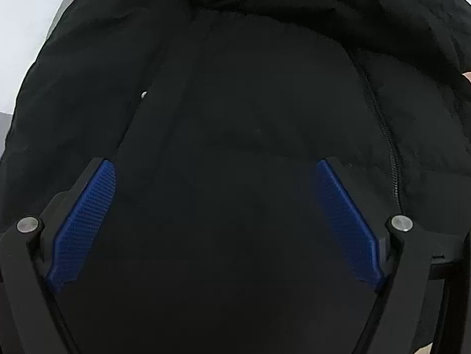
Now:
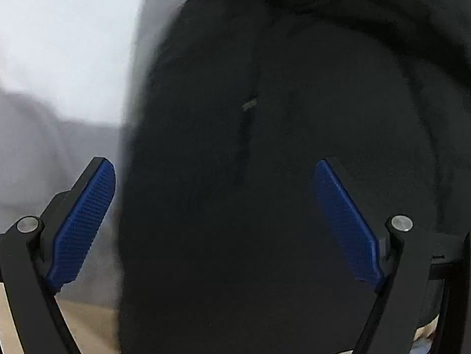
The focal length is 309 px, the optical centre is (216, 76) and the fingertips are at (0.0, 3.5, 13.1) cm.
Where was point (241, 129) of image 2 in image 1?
[129, 119]
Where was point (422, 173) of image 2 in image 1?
[377, 176]
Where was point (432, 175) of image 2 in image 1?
[393, 178]
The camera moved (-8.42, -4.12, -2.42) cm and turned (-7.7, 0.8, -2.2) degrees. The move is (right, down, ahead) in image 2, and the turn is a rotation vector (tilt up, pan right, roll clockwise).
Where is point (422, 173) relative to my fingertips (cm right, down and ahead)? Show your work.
Match in image 1: (377, 176)
Lens distortion: too large to triangulate
Depth by eye ~ 25.1 cm
Right of the camera ~ 20.8 cm
Down from the camera ~ 9.8 cm
Offset = (right, down, depth) - fingertips = (20.8, 9.8, 25.1) - (0.0, 3.5, 13.1) = (20.8, 6.3, 12.0) cm
Between the fingers? no
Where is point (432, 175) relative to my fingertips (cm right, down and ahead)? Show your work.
Match in image 1: (393, 178)
Lens distortion: too large to triangulate
Depth by eye ~ 25.4 cm
Right of the camera ~ 22.7 cm
Down from the camera ~ 10.4 cm
Offset = (right, down, depth) - fingertips = (22.7, 10.4, 25.4) - (0.0, 3.5, 13.1) = (22.7, 6.9, 12.3) cm
Between the fingers? no
